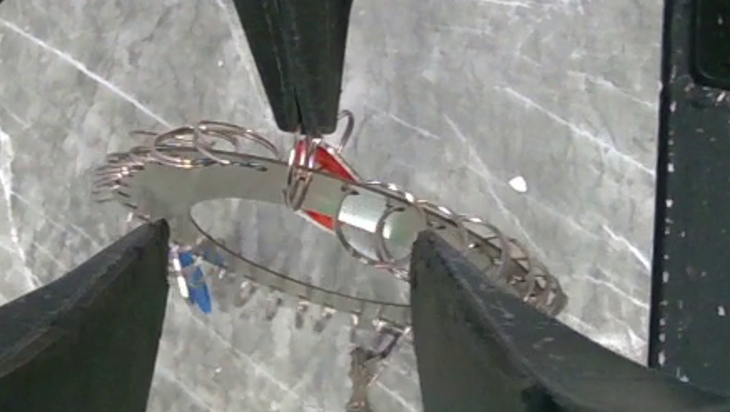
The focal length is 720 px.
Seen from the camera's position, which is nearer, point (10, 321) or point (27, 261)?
point (10, 321)

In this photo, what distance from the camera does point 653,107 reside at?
41.5 cm

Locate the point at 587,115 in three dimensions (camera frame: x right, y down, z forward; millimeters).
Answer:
(124, -51, 412)

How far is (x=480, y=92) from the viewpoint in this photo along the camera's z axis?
0.414 meters

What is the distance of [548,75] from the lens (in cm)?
41.9

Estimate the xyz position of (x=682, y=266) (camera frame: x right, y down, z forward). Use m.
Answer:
(0.162, 0.030, 0.383)

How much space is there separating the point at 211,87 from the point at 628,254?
0.800ft

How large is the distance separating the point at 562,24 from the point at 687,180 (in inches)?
4.53

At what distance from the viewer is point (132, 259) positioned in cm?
11.7

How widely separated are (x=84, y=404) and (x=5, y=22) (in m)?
0.394

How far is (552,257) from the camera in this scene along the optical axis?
1.254 feet

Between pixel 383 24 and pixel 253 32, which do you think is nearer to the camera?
pixel 253 32

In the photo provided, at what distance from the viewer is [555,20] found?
432mm

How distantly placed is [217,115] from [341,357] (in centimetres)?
14.9

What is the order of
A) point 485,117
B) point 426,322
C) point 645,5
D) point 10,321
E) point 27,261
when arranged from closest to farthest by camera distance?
point 10,321, point 426,322, point 27,261, point 485,117, point 645,5

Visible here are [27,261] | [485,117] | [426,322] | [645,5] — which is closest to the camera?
[426,322]

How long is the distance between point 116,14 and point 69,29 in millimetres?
29

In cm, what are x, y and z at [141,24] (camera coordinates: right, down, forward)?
(-13.5, -10.9, 41.9)

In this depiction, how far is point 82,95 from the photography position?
0.401 metres

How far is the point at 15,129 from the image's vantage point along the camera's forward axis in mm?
392

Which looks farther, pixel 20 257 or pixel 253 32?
pixel 20 257

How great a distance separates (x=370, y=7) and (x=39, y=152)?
20.9 cm

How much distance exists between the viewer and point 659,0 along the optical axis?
0.441 metres
